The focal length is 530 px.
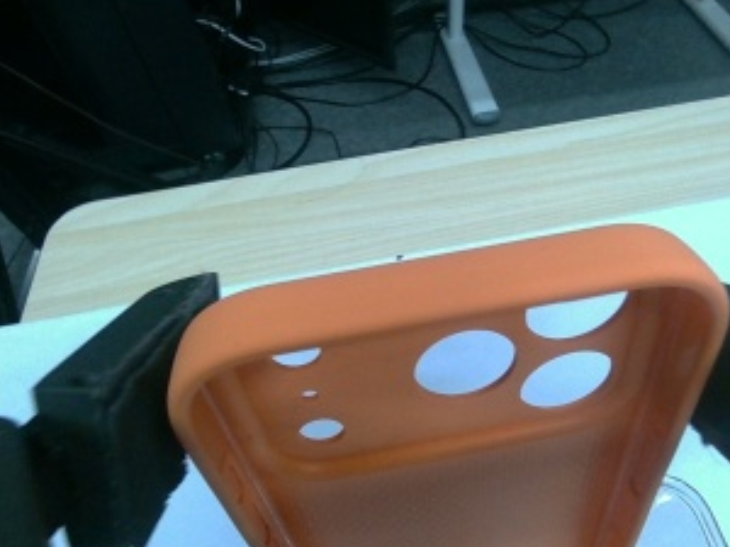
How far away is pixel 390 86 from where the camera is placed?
4.802 ft

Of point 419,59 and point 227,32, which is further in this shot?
point 419,59

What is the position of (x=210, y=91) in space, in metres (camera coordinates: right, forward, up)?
(-0.336, 1.175, 0.401)

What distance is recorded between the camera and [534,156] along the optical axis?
0.32m

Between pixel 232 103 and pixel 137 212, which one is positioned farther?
pixel 232 103

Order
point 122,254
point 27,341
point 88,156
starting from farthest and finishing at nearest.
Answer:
1. point 88,156
2. point 122,254
3. point 27,341

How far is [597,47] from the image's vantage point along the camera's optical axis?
1448mm

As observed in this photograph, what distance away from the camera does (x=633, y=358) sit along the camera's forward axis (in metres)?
0.08

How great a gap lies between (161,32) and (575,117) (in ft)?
3.17

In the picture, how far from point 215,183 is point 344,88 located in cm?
123.5

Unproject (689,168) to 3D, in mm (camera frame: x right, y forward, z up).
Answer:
(191, 297, 62)

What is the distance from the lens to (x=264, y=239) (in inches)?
12.09

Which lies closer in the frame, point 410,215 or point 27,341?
point 27,341

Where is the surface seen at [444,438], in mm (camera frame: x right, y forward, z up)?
(13, 86, -27)

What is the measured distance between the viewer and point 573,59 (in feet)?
4.70

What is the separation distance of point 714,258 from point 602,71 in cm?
136.1

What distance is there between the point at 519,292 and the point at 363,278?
18mm

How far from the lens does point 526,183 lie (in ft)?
1.01

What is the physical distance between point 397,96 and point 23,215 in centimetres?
92.6

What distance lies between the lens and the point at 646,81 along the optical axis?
4.409 feet

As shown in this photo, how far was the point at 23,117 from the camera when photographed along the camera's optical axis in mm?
1075

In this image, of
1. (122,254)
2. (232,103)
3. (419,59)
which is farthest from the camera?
(419,59)

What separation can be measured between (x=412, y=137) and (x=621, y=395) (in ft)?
4.30
